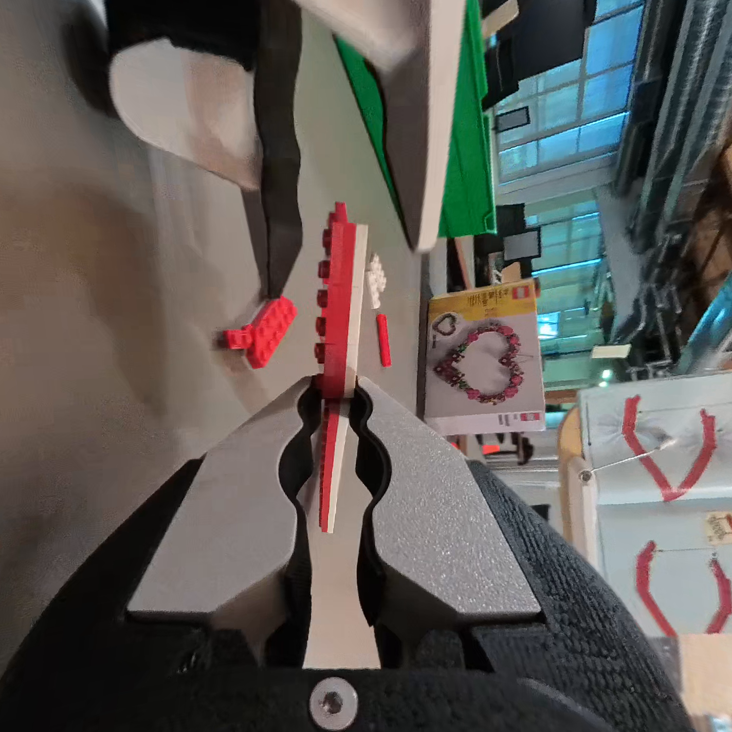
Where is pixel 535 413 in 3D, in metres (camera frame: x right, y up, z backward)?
(0.192, -0.061, -0.490)

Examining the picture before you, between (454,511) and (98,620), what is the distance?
2.51 inches

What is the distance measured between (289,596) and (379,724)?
2.7 cm

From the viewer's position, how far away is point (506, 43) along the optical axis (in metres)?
2.33

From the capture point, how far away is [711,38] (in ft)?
16.34

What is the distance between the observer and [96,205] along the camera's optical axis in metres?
0.13

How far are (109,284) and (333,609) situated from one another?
22.2 cm

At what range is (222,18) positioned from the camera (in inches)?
5.23

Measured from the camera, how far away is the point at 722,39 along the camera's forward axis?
451.8cm

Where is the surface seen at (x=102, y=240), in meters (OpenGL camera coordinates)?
(-0.086, 0.039, -0.133)

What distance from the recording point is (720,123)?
16.009 ft

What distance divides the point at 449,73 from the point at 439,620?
0.11 meters

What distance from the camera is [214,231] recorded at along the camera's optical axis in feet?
0.62

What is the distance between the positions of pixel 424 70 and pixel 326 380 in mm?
76

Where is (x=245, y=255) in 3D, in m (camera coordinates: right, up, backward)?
(-0.061, 0.052, -0.209)

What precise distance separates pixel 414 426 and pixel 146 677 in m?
0.08

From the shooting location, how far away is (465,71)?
1.224 ft

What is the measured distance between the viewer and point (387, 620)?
0.07 m
